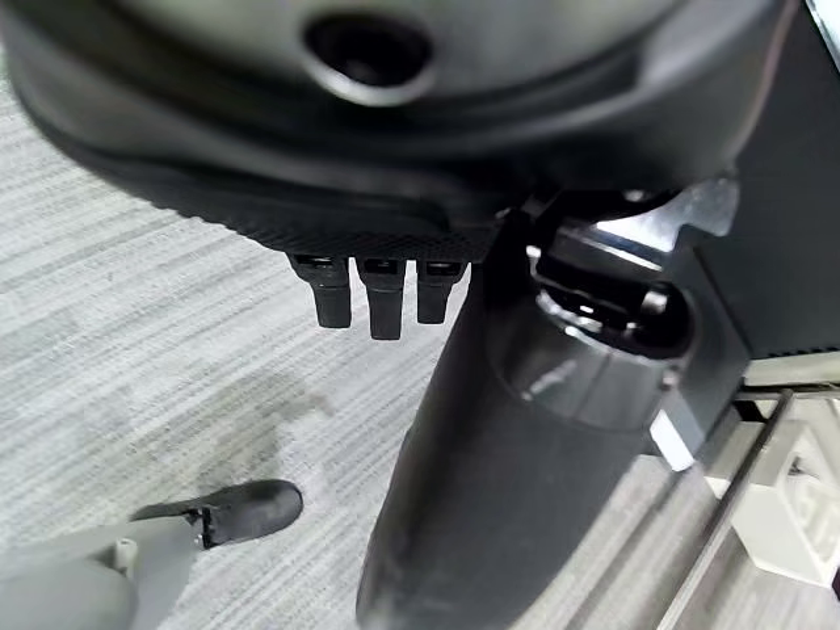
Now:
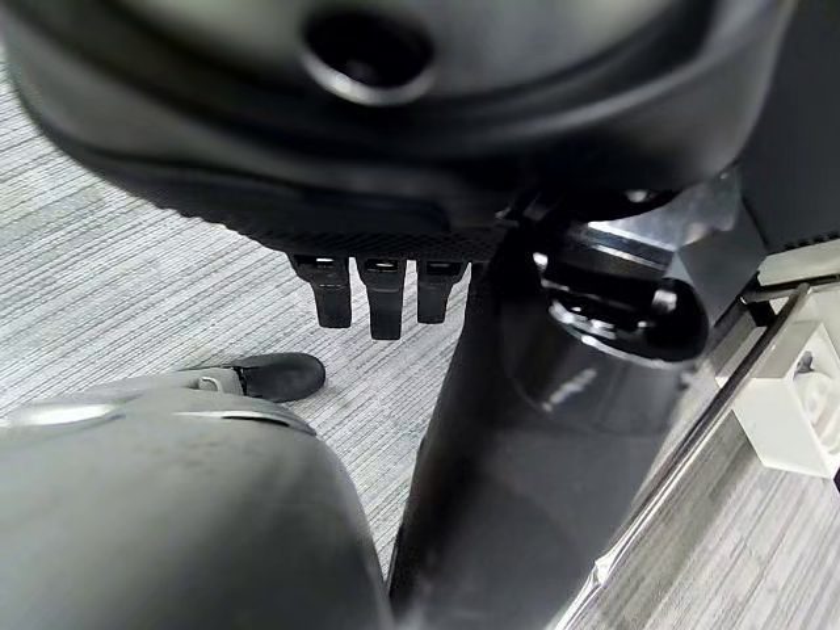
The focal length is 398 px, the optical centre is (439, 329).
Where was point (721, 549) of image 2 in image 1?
out of view
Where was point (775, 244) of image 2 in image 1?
[759, 352]
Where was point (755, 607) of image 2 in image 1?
out of view
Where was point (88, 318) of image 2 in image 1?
[45, 454]
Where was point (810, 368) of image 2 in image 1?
[798, 469]
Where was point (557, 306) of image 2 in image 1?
moved
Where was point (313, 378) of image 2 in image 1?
[285, 511]
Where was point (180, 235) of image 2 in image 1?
[153, 359]
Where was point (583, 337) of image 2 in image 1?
moved
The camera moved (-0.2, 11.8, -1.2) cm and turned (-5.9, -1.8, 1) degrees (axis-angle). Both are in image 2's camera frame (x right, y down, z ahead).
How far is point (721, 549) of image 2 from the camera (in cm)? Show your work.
Same point in image 1: out of view, so can't triangulate
Depth by eye ~ 89.6 cm
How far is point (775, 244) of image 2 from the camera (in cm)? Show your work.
Same point in image 1: (759, 352)
Lens distortion: small
Without the rotation = (759, 352) rotated by (5.9, 1.8, -1) degrees = (780, 305)
Disparity in y = 305 - 244 = 61 px
Pixels from centre = 305 - 329 = -24 px
Depth = (focal length * move down - pixels from centre * move ahead) / disparity = (398 * 11.8 - (-24) * (-1.2)) / 61 = (4696.4 - 28.8) / 61 = 4667.6 / 61 = 76.5 cm
